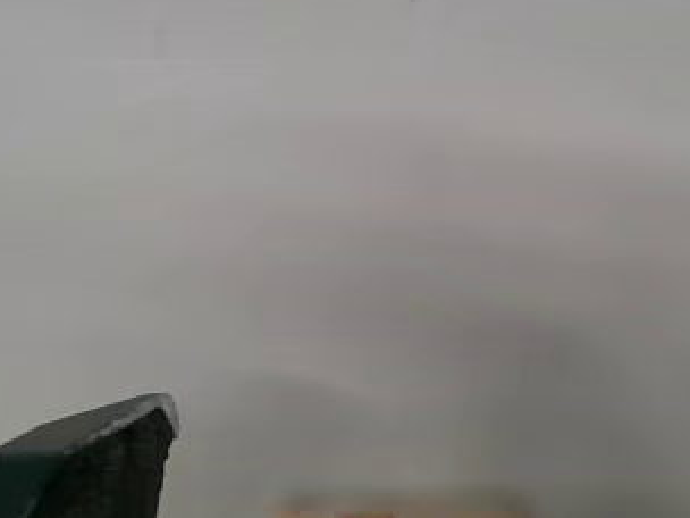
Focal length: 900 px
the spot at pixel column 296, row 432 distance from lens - 13 cm
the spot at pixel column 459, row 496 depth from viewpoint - 12 cm
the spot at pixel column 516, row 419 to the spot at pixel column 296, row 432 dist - 3 cm
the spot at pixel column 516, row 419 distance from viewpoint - 13 cm
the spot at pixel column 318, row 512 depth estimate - 12 cm
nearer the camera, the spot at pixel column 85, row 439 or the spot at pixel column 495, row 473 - The spot at pixel column 85, row 439
